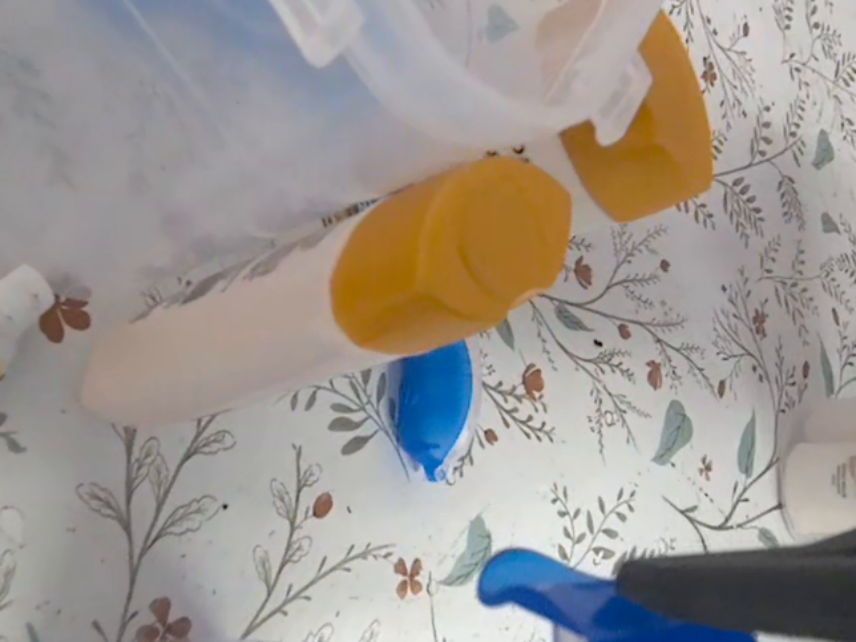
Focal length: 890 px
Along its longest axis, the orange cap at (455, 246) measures 40 mm.
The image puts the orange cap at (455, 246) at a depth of 132 mm.
